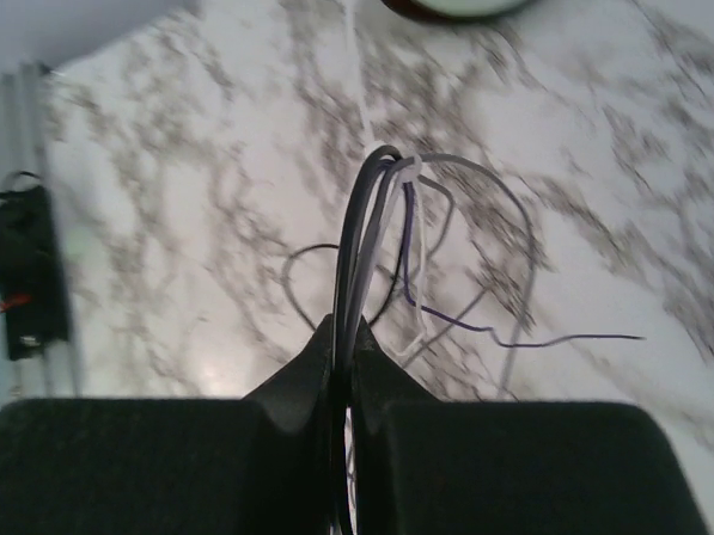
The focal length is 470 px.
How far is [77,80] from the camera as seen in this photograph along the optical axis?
594 mm

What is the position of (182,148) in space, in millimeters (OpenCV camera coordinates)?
(-192, -131, 514)

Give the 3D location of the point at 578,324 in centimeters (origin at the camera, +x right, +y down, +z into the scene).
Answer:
(17.1, 4.4, 36.3)

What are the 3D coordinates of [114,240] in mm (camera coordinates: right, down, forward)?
(-259, -29, 496)

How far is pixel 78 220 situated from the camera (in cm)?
51.7

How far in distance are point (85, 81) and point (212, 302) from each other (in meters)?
0.372

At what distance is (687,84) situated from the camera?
40.5 cm

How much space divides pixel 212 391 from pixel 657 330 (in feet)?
1.194

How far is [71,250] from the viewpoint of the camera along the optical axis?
50.6cm

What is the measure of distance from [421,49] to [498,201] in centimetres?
19.0

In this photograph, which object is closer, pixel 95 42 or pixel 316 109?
pixel 316 109

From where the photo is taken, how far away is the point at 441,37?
0.480 meters

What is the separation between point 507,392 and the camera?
35.9cm

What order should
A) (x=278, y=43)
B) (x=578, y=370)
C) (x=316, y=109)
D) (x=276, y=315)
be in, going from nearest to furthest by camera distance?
(x=578, y=370)
(x=276, y=315)
(x=316, y=109)
(x=278, y=43)

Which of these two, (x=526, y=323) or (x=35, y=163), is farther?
(x=35, y=163)

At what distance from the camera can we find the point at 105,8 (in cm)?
60.5

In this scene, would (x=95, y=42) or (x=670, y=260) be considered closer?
(x=670, y=260)

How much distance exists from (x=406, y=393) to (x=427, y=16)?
46.9 cm

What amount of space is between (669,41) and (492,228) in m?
0.239

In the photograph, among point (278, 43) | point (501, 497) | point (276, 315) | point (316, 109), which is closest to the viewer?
point (501, 497)

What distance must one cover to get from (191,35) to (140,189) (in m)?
0.211

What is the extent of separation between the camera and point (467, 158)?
0.430m

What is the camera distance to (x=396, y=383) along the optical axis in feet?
0.292
